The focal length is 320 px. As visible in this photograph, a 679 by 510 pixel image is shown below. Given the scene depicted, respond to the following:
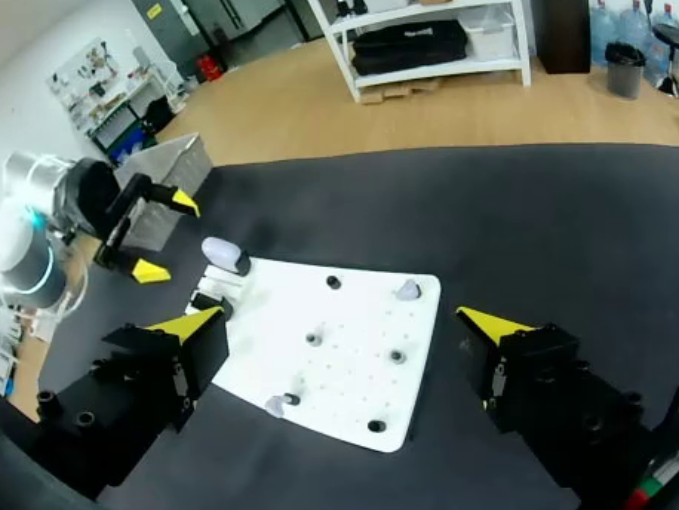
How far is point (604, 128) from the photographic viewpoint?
1.037 m

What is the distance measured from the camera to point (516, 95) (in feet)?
4.602

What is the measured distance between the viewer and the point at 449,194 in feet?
1.060

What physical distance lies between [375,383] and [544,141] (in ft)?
4.765

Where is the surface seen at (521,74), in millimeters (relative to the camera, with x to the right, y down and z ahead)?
(1124, -1062, 1452)

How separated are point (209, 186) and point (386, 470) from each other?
0.533m

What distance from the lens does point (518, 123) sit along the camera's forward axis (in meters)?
1.301

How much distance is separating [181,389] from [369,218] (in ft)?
0.982

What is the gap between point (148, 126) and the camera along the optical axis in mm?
3279

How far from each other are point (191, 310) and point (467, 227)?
1.124 ft

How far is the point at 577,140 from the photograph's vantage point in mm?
1090

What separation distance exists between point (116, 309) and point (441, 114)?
5.623ft

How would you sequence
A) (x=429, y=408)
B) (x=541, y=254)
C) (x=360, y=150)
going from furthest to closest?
1. (x=360, y=150)
2. (x=541, y=254)
3. (x=429, y=408)

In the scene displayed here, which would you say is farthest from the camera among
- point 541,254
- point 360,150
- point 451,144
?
point 360,150

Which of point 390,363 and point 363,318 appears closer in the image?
point 390,363

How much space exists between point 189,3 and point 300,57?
6.436 ft

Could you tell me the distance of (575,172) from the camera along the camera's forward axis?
26.3cm

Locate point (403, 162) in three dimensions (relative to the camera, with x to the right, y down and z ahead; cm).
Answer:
(8.2, -11.6, 37.9)

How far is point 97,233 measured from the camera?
30.1 centimetres

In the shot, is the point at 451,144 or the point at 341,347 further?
the point at 451,144

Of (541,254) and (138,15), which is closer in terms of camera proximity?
(541,254)

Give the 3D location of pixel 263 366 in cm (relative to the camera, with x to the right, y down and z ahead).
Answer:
(-7.5, 11.3, 29.3)

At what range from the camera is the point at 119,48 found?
282.5cm
